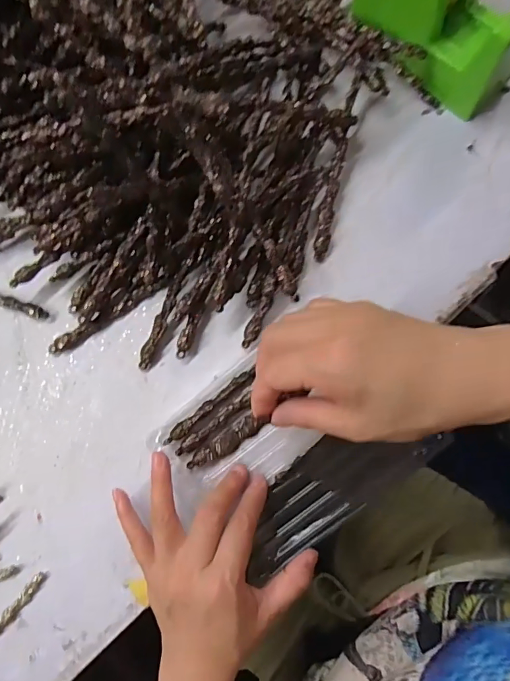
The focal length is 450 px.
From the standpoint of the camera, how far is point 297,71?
0.414m

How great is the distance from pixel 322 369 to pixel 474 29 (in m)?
0.312

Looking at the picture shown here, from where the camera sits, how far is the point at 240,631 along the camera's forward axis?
0.282m

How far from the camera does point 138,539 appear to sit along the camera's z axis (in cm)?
31.1

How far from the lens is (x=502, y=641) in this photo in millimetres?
210

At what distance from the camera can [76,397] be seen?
363 mm

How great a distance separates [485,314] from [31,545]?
671 mm

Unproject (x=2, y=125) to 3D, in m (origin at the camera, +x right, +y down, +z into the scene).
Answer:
(-0.193, -0.159, 0.343)

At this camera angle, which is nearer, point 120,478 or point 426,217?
point 120,478

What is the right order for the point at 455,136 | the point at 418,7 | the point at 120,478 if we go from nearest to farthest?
the point at 120,478, the point at 418,7, the point at 455,136

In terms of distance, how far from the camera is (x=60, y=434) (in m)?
0.354

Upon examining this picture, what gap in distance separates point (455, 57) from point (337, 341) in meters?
0.267

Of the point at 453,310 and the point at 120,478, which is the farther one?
the point at 453,310

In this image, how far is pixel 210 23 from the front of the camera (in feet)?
1.440

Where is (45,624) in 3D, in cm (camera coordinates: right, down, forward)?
(-16.6, 22.6, 31.1)

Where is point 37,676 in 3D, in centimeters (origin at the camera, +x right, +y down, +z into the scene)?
(-17.1, 26.5, 30.2)

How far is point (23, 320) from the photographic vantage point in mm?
376

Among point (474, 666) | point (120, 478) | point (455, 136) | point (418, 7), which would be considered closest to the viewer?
point (474, 666)

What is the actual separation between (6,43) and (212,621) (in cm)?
42.7

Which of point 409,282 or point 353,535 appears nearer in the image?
point 409,282

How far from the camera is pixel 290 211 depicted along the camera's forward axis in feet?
1.258

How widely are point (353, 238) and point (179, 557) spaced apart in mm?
284

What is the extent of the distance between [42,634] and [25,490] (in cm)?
11.4
